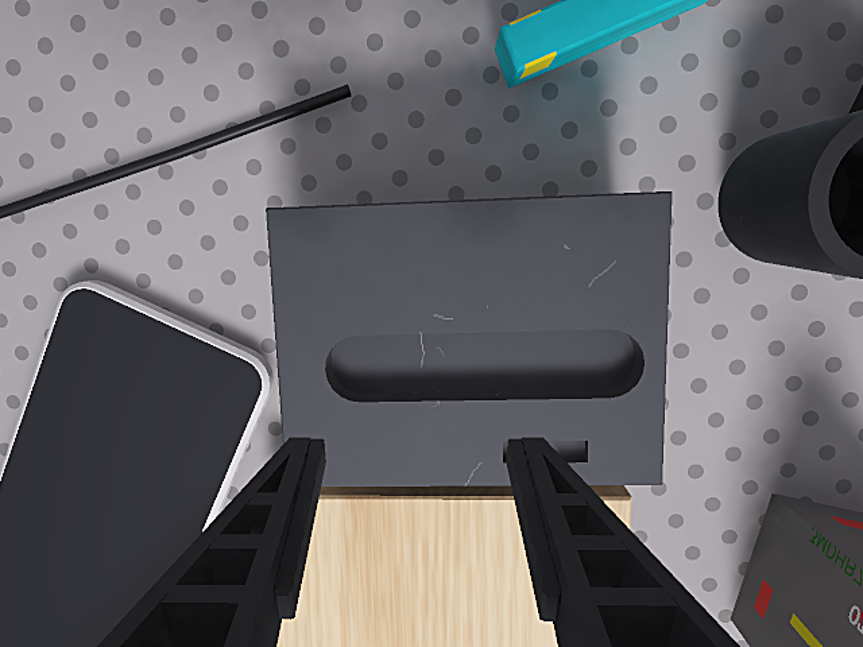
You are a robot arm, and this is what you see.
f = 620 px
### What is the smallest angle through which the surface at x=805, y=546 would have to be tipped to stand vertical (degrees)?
0

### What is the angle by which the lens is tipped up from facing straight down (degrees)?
10

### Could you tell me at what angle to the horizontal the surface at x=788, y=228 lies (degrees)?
89

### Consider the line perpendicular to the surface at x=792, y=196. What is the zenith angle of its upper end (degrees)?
89

